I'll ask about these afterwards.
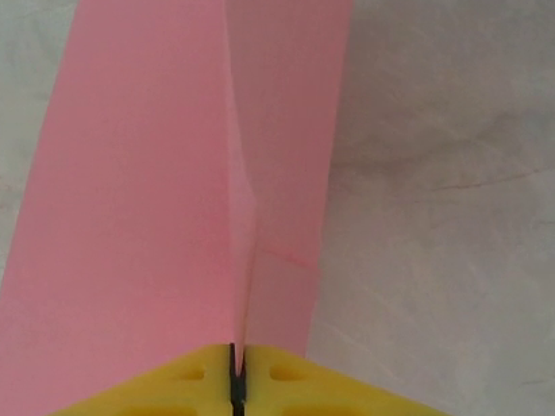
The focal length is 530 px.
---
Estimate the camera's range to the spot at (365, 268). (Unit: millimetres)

184

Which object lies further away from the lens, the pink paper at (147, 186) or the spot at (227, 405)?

pink paper at (147, 186)

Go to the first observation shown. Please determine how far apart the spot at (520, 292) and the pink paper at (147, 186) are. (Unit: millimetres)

138

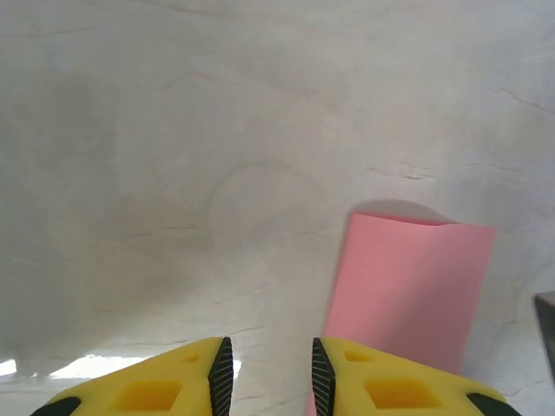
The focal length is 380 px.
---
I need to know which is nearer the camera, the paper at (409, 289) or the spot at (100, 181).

spot at (100, 181)

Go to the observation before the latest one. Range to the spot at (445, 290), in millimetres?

170

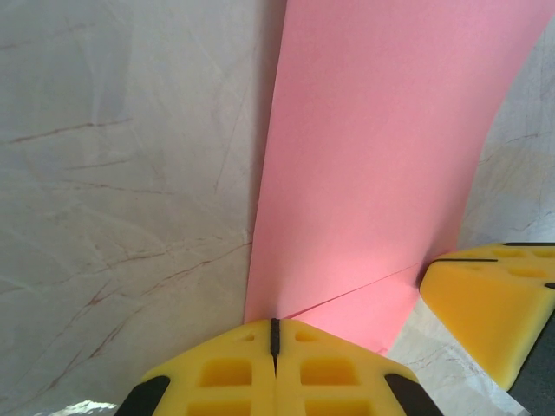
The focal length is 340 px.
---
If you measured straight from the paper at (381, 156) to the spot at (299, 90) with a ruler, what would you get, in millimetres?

34

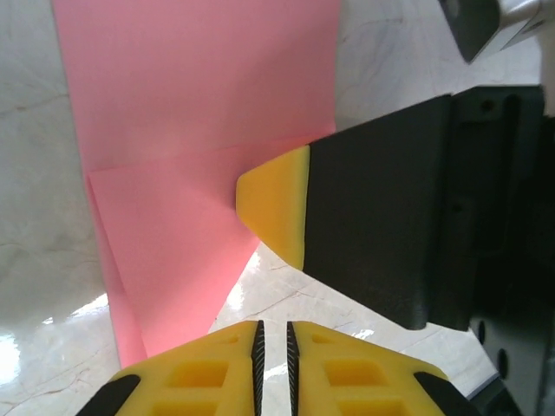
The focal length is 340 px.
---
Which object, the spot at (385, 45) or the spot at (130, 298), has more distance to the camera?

spot at (385, 45)

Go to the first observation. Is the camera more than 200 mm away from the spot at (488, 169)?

no

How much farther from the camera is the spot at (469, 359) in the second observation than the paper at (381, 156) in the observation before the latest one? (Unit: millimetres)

99

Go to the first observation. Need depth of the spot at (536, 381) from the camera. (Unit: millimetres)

157

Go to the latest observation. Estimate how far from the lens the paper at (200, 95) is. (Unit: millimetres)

110

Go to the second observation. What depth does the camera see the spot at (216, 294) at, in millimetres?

113

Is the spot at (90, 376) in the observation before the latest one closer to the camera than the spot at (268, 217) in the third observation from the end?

yes

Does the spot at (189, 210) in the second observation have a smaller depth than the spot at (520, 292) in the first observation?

yes

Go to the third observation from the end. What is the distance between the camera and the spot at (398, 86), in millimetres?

134

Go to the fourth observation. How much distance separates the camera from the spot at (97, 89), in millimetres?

94

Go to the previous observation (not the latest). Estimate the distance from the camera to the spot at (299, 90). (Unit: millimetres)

73

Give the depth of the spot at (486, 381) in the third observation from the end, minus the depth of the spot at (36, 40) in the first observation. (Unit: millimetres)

-80

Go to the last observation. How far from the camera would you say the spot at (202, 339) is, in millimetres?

77

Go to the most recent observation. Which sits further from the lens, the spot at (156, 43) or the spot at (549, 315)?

spot at (156, 43)

